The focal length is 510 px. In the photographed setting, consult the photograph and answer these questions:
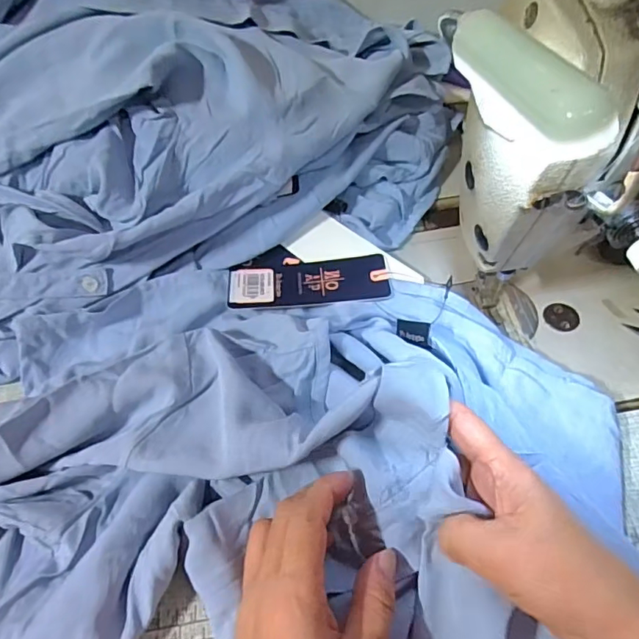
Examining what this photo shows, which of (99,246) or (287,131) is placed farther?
(287,131)

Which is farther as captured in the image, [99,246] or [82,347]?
[82,347]

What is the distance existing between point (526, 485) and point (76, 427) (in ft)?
0.809

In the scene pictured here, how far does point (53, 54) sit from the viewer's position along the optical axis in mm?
404

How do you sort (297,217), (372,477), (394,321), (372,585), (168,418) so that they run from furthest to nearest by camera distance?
(297,217) → (394,321) → (168,418) → (372,477) → (372,585)

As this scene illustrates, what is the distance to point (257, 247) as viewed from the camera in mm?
396

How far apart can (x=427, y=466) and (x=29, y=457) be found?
225 mm

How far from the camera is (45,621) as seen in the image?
0.259m

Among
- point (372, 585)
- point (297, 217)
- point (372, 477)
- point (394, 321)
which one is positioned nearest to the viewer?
point (372, 585)

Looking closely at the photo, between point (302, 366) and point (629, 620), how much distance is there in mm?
201

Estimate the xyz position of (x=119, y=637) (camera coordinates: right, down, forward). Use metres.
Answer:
(-0.102, 0.162, 0.261)

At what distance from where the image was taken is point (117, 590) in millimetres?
268

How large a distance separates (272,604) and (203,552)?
0.059 meters

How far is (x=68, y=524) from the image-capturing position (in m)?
0.293

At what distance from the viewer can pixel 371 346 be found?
1.125 feet

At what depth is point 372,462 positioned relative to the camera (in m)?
0.274

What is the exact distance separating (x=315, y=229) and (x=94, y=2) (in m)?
0.259

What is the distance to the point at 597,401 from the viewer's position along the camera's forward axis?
314mm

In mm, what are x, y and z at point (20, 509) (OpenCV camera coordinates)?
(-168, 107, 288)

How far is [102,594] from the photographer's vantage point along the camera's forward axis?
0.863 feet

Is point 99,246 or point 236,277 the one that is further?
point 236,277

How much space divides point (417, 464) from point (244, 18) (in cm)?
38.6

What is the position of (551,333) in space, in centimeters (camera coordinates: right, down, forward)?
(16.5, 1.0, 36.4)
